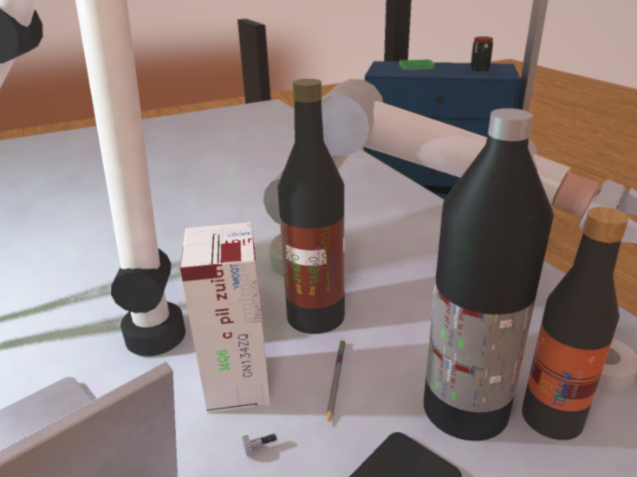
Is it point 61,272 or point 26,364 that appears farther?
point 61,272

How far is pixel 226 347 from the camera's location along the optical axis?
0.52 meters

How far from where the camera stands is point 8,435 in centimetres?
52.5

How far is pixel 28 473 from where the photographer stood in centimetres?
27.5

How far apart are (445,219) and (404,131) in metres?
0.25

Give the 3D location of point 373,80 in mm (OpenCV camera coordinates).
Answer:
(228, -648, 2198)

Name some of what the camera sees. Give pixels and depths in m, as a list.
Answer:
- bolt [256, 442]: 0.508 m
- bottle [312, 221]: 0.587 m
- pencil [335, 381]: 0.584 m

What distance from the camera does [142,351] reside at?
630 millimetres

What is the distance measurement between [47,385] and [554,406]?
537 mm

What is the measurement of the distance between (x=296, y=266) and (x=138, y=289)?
7.04 inches

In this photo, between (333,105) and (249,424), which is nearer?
(249,424)

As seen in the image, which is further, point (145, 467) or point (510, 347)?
point (510, 347)

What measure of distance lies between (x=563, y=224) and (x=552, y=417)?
2.41 metres

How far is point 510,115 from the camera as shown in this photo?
1.311 ft

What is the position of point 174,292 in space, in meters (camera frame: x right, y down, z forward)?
(-0.203, 0.076, 0.754)

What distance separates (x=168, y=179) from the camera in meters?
1.11

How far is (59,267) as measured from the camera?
81.9cm

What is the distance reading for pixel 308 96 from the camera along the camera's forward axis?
0.54 metres
